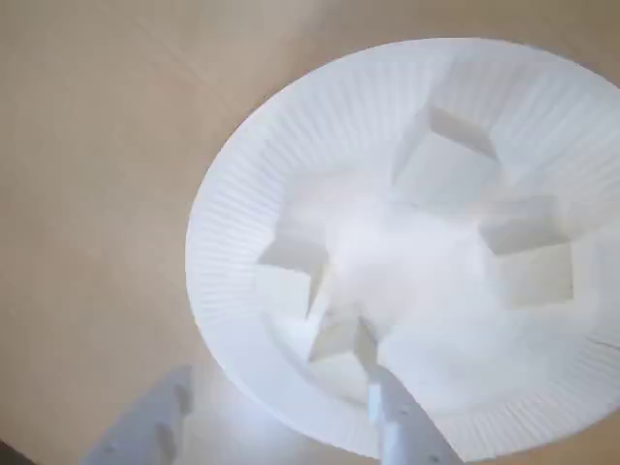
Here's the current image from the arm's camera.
Operator: How far does the camera sit from the surface at [85, 63]? Tell me briefly.
Robot: Roughly 13.7 centimeters from the viewpoint.
Operator: Any idea how far the surface at [148, 376] is from the surface at [196, 359]? Tell me briefly.
Robot: Roughly 4.6 centimeters in a straight line.
Operator: Please tell me the depth of the surface at [196, 359] as seen from the camera. Answer in a sentence.
Robot: It's roughly 21.7 centimeters from the lens.
Operator: 17 centimeters: is the surface at [148, 376] farther than that from the camera? True or false?
Robot: true
